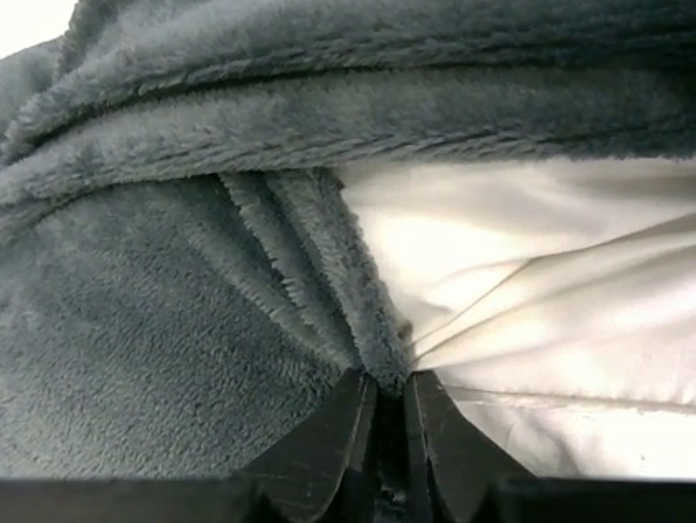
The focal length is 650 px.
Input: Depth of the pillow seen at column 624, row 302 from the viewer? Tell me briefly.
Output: Depth: 12.7 centimeters.
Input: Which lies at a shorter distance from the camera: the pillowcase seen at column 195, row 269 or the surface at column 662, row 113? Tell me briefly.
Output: Pretty sure it's the surface at column 662, row 113.
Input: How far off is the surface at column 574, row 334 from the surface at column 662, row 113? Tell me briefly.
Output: Roughly 4.6 centimeters.
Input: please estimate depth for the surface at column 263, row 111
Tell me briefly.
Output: Its depth is about 12.5 centimeters.
